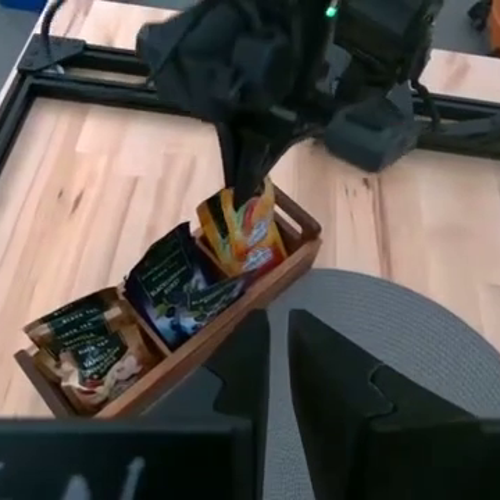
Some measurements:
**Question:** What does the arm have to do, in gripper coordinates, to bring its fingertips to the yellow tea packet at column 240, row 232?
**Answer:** Left by 0.4 inches, down by 2.0 inches and forward by 9.6 inches

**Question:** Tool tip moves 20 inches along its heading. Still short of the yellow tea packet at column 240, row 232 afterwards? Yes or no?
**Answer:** No

